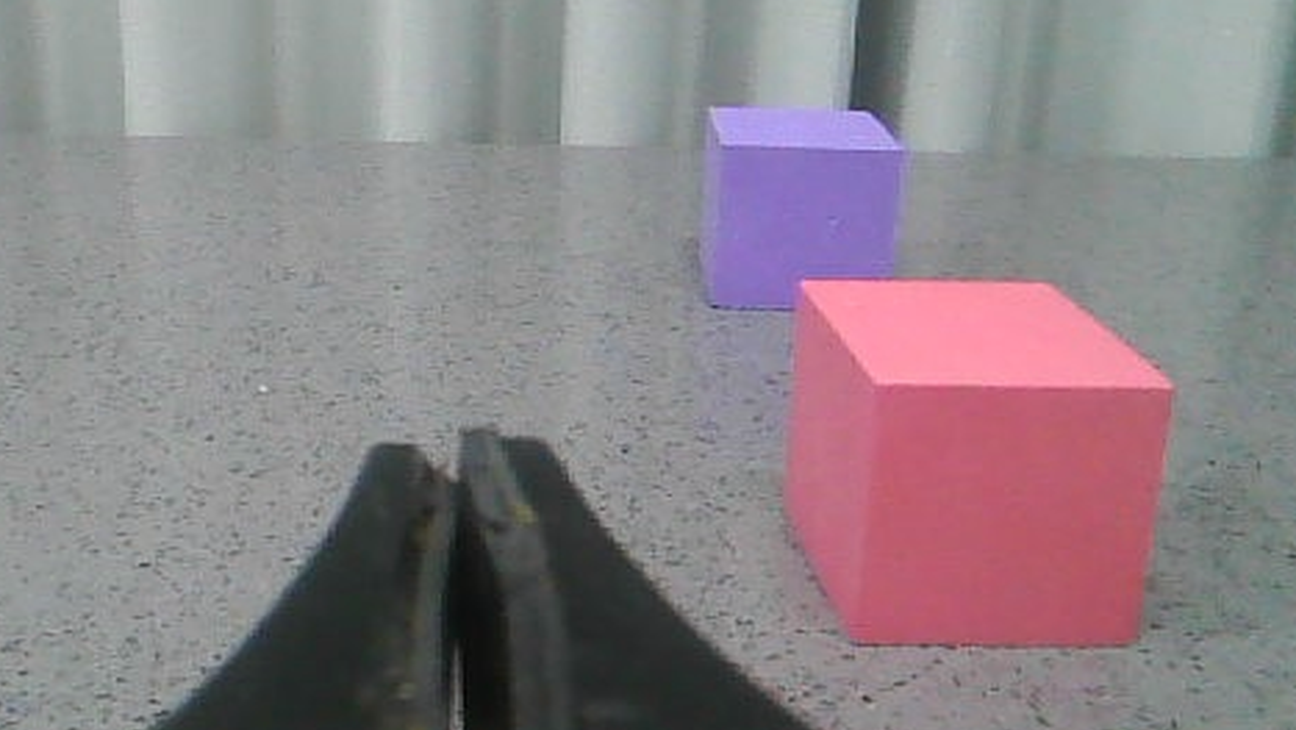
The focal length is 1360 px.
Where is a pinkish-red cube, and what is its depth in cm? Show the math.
Pixel: (969, 459)
Edge pixels: (786, 463), (1164, 463)
Size in the image = 1164 - 786 = 378 px
Actual size: about 8.4 cm
Depth = focal length * actual size / size in the image = 1360 * 8.4 / 378 = 30.2 cm
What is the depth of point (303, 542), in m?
0.328
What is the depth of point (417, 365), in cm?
43.2
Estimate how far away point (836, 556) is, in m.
0.303
